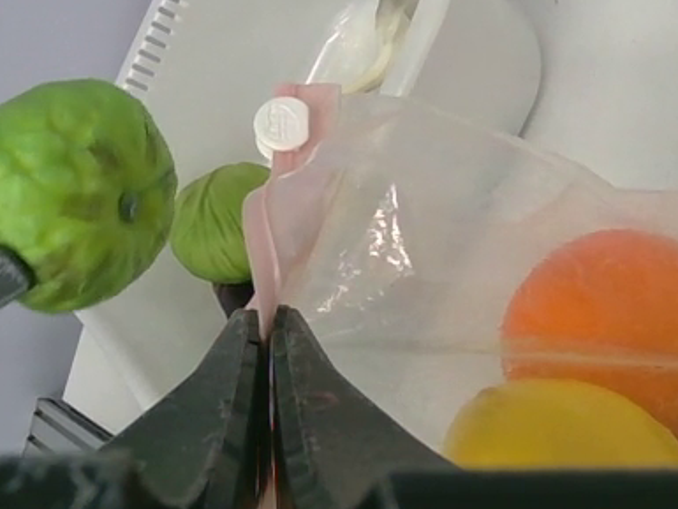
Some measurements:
Q1. What's the distance to the point at (175, 428) from the camera position? (in mm) Tell me briefly.
A1. Approximately 85 mm.

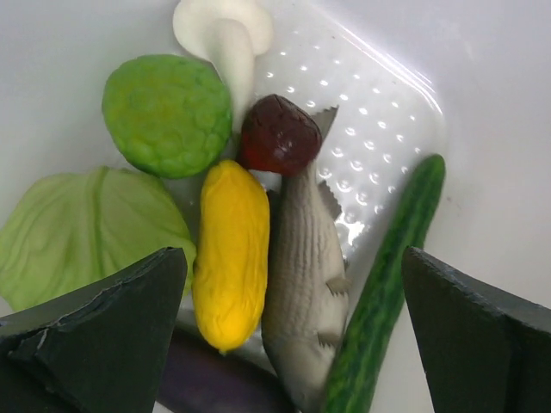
Q2. What's the distance to the point at (135, 23) from the camera position? (in mm) Tell me briefly.
A2. Approximately 241 mm.

